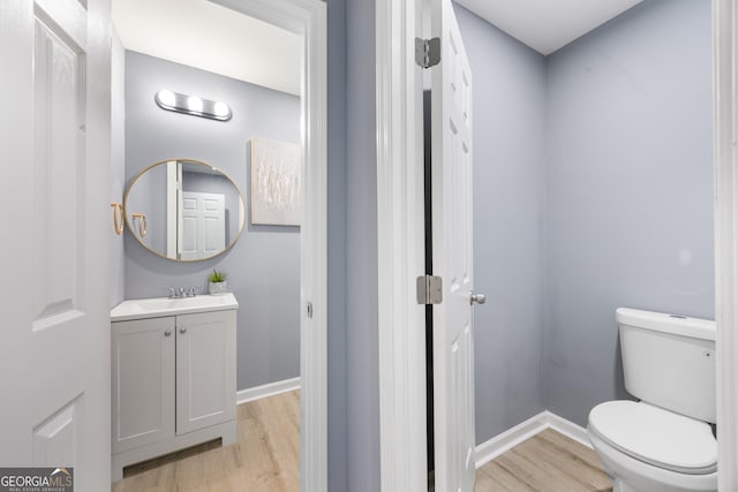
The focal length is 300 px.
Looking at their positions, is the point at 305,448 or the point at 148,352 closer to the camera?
the point at 305,448

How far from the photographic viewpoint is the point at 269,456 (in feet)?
5.92

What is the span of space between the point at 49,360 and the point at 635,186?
240cm

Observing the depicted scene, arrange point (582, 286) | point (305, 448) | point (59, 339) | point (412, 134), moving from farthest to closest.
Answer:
1. point (582, 286)
2. point (305, 448)
3. point (412, 134)
4. point (59, 339)

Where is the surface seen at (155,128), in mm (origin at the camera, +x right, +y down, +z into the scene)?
(-1519, -835, 2158)

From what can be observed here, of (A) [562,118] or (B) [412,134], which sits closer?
(B) [412,134]

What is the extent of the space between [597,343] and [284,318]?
7.46 feet

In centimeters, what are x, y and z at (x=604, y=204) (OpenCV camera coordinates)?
(138, -24, 178)

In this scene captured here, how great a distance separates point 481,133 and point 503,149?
21 cm

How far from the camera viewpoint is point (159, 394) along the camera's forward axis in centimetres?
173

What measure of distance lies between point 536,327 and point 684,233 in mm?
903

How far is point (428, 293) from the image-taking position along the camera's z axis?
0.92 metres

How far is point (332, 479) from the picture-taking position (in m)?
1.15

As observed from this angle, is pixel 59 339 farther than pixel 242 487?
No

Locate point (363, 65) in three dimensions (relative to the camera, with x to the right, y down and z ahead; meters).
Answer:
(-0.02, -0.63, 1.06)

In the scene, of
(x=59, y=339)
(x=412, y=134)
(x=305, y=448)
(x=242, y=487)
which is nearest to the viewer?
(x=59, y=339)

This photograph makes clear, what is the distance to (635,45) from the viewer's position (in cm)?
164

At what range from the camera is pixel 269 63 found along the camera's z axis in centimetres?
225

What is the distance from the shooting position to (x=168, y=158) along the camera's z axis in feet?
7.28

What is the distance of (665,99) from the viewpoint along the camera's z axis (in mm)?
1546

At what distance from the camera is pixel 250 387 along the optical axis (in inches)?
98.4

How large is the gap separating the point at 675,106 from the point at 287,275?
8.92 ft

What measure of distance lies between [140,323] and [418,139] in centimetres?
175
